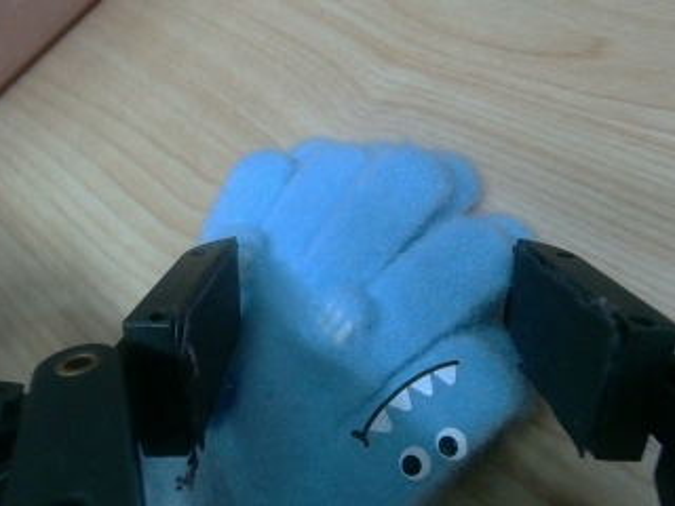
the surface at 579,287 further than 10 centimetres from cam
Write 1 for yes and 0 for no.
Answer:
0
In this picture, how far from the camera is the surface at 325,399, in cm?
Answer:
Roughly 7.9 centimetres
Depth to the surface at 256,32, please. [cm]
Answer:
Roughly 16.9 centimetres
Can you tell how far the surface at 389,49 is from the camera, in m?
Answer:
Roughly 0.150 metres
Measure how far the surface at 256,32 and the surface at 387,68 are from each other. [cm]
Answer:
Roughly 5.6 centimetres
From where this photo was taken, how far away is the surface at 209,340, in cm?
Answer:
Roughly 7.6 centimetres
